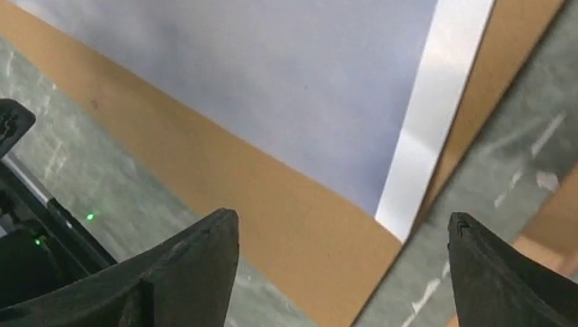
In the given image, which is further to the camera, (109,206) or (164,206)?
(109,206)

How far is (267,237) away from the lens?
0.254 metres

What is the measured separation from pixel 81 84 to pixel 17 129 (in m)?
0.116

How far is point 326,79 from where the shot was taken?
19.0 cm

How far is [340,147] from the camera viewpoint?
199 millimetres

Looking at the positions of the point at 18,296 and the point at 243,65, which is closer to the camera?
the point at 243,65

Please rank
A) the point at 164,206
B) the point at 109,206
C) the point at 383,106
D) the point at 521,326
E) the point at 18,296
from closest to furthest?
the point at 521,326 → the point at 383,106 → the point at 164,206 → the point at 109,206 → the point at 18,296

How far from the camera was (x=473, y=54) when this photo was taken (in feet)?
0.490

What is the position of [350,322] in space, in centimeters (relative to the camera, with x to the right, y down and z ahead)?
(2.9, 7.4, 24.0)

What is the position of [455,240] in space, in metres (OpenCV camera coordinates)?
(0.043, 0.020, 0.131)

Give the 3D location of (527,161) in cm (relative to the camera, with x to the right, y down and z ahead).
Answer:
(7.5, -0.1, 15.6)

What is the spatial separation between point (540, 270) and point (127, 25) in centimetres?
22.4

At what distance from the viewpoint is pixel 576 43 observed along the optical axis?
0.437 ft

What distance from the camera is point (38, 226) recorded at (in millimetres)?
428

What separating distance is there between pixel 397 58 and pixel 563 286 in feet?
0.332

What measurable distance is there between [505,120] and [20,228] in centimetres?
39.8

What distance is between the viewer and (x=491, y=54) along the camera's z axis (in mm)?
146

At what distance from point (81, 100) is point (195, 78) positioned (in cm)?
11.3

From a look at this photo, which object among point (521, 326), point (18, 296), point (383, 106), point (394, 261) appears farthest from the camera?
point (18, 296)

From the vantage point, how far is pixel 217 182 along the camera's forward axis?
0.263 m

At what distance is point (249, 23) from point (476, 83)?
0.094 m

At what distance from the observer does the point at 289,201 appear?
0.232 meters

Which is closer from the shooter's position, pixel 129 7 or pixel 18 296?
pixel 129 7
